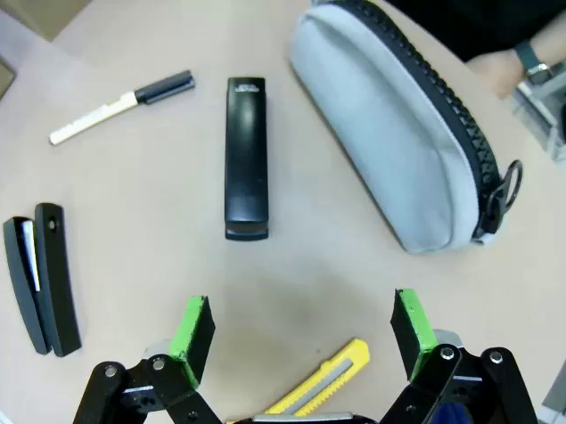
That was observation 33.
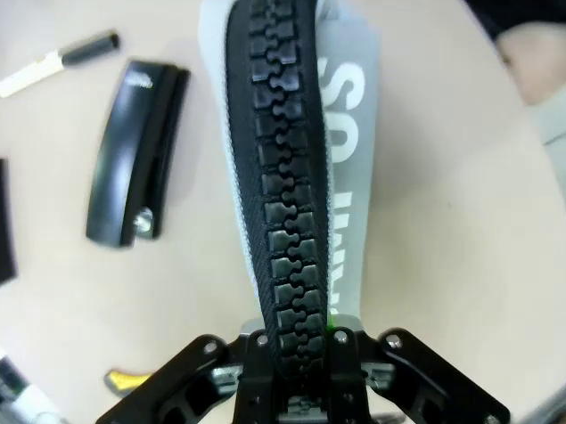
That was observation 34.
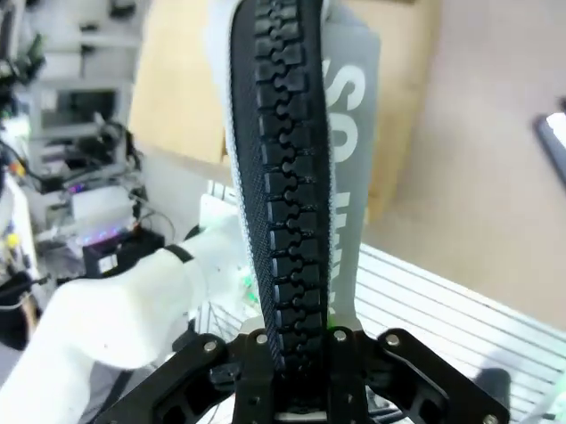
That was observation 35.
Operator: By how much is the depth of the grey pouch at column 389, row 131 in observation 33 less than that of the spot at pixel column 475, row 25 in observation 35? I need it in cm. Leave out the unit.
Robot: 5.1
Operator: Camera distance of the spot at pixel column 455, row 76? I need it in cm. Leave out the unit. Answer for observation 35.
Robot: 28.4
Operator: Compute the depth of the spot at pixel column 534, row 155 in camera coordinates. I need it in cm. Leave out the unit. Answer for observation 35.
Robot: 25.9
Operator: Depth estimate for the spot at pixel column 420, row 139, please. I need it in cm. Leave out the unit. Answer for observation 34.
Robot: 19.6
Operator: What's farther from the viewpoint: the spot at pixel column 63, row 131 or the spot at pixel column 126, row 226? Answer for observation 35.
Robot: spot at pixel column 126, row 226
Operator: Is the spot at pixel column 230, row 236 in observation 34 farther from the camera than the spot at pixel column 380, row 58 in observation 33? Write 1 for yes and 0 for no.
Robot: 1
